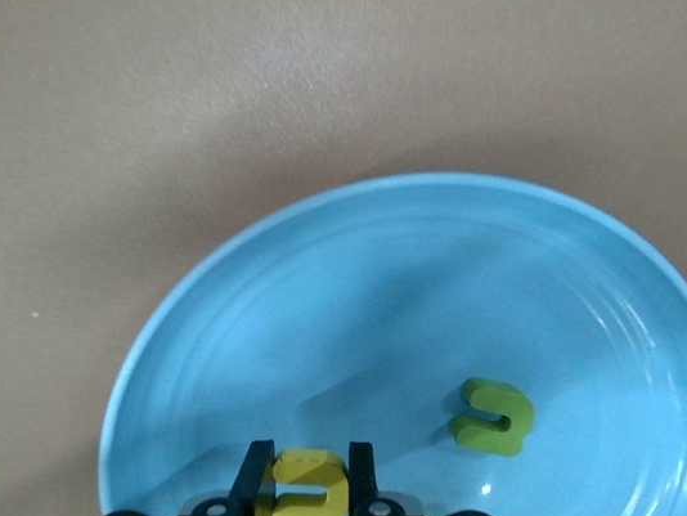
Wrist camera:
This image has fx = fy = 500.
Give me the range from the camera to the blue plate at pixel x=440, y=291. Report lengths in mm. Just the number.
159
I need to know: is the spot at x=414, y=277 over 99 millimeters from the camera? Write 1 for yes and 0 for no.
1
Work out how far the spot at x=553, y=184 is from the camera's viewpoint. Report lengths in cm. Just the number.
16.0
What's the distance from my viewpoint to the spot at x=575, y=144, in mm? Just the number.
158
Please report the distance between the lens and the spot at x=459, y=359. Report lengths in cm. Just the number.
16.4
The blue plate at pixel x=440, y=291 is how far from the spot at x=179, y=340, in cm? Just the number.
8.2
